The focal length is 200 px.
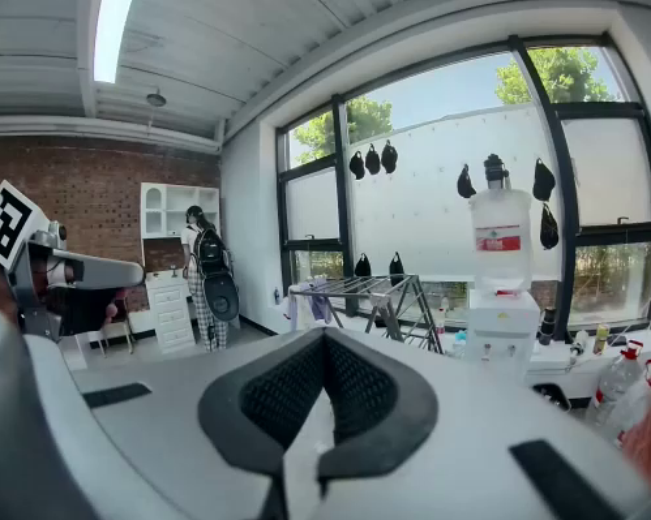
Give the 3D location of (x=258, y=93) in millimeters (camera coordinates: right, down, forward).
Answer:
(-772, -1870, 1705)

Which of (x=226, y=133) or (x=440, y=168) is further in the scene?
(x=226, y=133)

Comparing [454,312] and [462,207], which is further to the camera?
[454,312]

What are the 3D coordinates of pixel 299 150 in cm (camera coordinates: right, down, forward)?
(-30.7, -126.0, 204.9)

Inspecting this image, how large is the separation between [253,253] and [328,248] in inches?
36.77

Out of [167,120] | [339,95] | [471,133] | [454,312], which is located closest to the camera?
[471,133]

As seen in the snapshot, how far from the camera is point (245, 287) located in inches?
97.18

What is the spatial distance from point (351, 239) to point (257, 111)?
1.835m

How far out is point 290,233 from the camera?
227.1cm

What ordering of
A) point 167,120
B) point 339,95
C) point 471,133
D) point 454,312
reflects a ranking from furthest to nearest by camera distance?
point 167,120
point 339,95
point 454,312
point 471,133

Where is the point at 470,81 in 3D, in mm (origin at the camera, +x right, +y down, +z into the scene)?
(1116, -1320, 921)

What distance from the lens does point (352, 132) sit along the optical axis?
5.290 ft

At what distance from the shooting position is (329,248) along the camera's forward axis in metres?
1.892

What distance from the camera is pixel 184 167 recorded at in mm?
2196

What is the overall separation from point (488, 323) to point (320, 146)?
6.618ft

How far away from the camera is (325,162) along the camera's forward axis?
1.768m

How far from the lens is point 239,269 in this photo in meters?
2.523

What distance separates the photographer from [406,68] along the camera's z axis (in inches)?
44.56

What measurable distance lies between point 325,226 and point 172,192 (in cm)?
191.2

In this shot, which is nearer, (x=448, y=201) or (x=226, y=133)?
(x=448, y=201)

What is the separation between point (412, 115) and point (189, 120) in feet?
9.093

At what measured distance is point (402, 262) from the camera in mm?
1548

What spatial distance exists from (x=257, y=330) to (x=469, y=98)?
3168 millimetres
